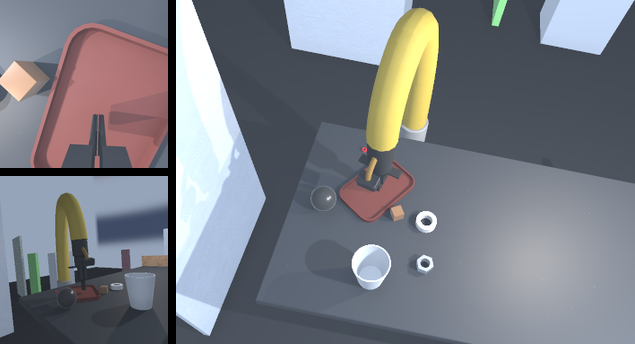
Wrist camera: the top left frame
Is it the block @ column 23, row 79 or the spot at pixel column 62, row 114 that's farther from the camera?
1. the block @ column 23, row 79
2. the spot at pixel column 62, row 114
2. the spot at pixel column 62, row 114
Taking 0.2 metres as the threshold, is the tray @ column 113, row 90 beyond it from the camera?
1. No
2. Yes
1. No
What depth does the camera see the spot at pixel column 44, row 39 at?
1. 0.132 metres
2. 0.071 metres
1. 0.132 metres
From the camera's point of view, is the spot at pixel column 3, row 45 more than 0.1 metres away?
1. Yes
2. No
1. Yes
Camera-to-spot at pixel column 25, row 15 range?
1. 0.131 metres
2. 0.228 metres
1. 0.131 metres
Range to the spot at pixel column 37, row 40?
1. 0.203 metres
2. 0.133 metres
2. 0.133 metres
